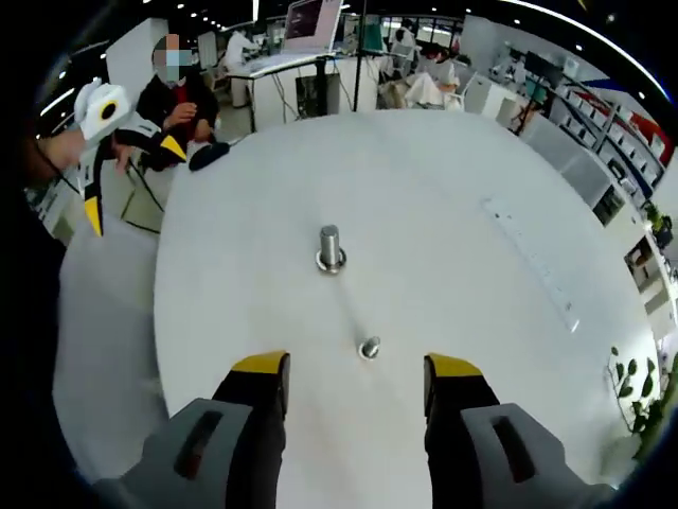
Give me the range from the camera to the spot at pixel (400, 442).
Answer:
163 mm
Can you estimate how far the spot at pixel (353, 382) is from the spot at pixel (245, 262)?
Answer:
197 mm
Compute the depth of the spot at pixel (217, 178) in camera coordinates.
Answer:
379 mm
Estimate the camera's range to the spot at pixel (353, 382).
Answer:
201 mm
